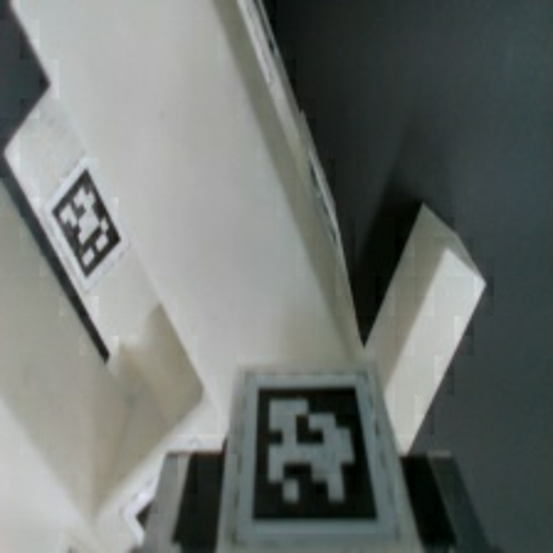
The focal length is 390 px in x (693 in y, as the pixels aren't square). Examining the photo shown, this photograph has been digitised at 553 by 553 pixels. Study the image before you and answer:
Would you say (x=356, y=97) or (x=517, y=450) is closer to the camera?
(x=356, y=97)

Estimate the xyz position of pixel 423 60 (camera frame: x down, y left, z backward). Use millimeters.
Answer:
(-52, -63, -171)

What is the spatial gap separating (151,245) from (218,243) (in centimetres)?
1.4

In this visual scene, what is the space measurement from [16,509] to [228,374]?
7.2 centimetres

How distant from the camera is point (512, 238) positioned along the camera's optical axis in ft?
0.630

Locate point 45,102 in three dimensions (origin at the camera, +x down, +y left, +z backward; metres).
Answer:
(-0.039, 0.095, -0.158)

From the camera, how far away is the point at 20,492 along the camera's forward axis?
0.111 metres

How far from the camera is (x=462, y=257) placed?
165 millimetres

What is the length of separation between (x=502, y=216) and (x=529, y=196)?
0.013 m

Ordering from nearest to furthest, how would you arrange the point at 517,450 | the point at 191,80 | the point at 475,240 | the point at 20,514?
the point at 191,80 → the point at 20,514 → the point at 475,240 → the point at 517,450

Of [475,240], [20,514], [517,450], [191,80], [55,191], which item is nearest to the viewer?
[191,80]

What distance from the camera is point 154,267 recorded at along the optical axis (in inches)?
3.31

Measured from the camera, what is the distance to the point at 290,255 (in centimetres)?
8.3

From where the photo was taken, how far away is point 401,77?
17.3cm

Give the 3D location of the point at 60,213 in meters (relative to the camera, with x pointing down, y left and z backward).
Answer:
(-0.014, 0.094, -0.167)

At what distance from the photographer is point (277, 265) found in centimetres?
8.4

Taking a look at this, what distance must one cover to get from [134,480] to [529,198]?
18.6cm

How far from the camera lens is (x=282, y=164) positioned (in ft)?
0.280

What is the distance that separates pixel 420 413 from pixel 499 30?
3.94 inches

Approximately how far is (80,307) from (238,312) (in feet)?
0.489

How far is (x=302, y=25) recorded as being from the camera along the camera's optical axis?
0.167m

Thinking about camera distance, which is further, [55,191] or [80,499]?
[55,191]

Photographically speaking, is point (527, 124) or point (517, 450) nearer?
point (527, 124)
